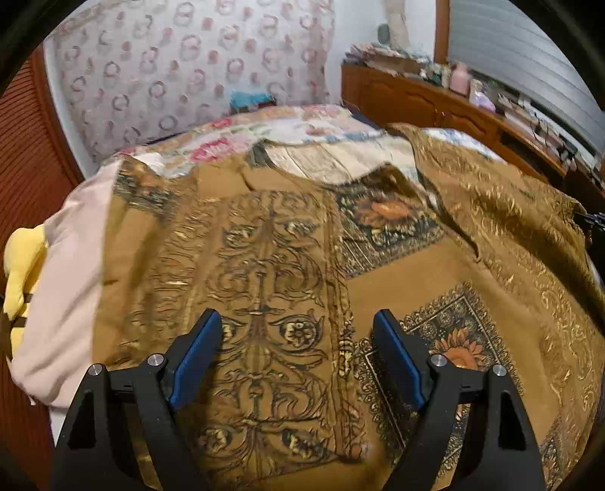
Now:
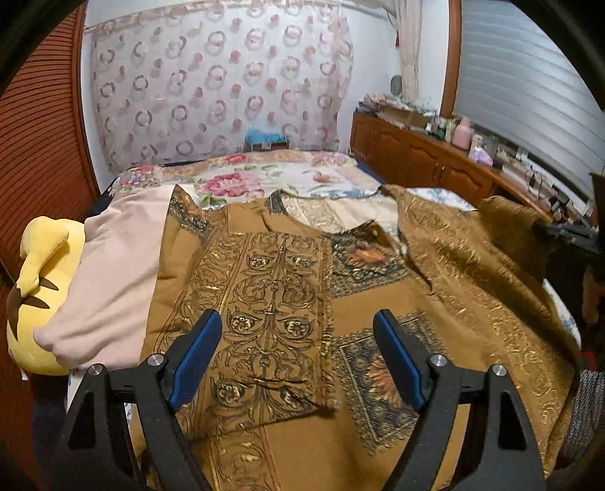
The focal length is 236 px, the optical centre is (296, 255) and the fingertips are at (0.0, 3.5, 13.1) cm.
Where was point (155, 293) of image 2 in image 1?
[99, 306]
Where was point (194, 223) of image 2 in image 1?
[149, 197]
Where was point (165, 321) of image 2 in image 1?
[109, 350]
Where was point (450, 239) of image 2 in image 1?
[484, 186]
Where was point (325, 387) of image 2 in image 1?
[348, 426]
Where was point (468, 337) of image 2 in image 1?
[522, 315]
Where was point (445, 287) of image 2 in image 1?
[488, 249]
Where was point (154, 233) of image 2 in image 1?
[99, 221]
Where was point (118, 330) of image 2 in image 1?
[70, 362]
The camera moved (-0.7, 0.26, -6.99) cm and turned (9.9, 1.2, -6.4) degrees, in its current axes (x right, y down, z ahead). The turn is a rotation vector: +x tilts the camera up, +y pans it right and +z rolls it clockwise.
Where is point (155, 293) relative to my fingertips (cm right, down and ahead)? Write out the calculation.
Same point in image 1: (99, 306)
Lens distortion: too large to triangulate
Estimated depth ≈ 15.8 cm
Right of the camera ≈ -11.0 cm
Down from the camera ≈ 3.0 cm
From the fingertips = (right, down, depth) - fingertips = (-11.0, 3.0, 15.8) - (0.0, 3.5, 13.1) = (-11.0, -0.5, 2.7) cm
Between the fingers? no
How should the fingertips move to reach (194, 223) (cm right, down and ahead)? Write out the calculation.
Same point in image 1: (149, 197)
Lens distortion: too large to triangulate
Estimated depth ≈ 22.6 cm
Right of the camera ≈ -10.6 cm
Down from the camera ≈ -3.3 cm
From the fingertips = (right, down, depth) - fingertips = (-10.6, -3.3, 22.6) - (0.0, 3.5, 13.1) = (-10.6, -6.8, 9.5) cm
Between the fingers? no
